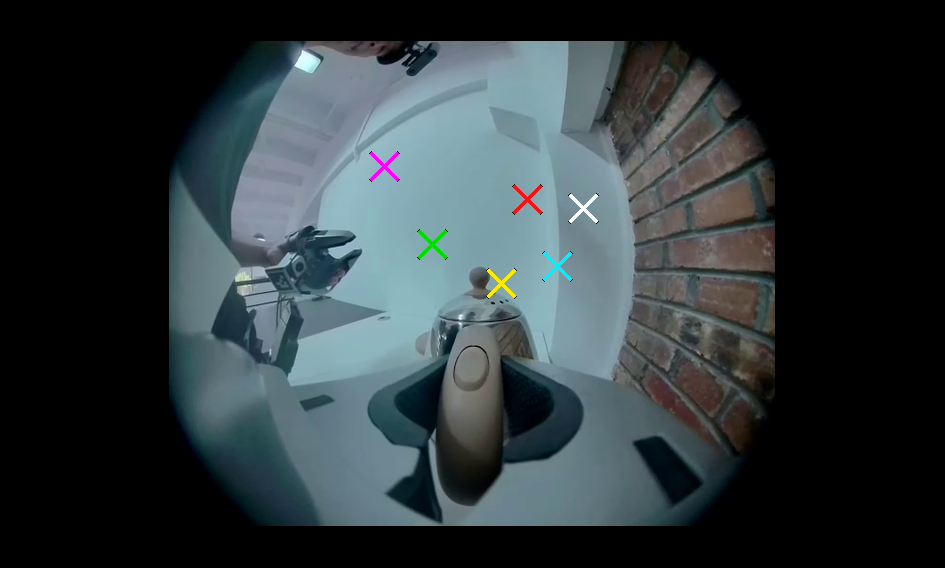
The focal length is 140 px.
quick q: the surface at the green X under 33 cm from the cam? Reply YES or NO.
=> NO.
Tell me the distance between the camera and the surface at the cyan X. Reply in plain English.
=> It's 30.9 cm away.
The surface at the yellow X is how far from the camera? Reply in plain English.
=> The depth is 50.9 cm.
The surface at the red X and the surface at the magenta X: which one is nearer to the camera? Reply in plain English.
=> The surface at the red X is nearer the lens.
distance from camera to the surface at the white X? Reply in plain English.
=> It's roughly 26.8 cm from the lens.
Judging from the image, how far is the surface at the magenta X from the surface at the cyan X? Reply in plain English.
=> Estimated: 112.8 cm.
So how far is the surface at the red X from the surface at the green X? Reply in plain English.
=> Looks like 41.8 cm.
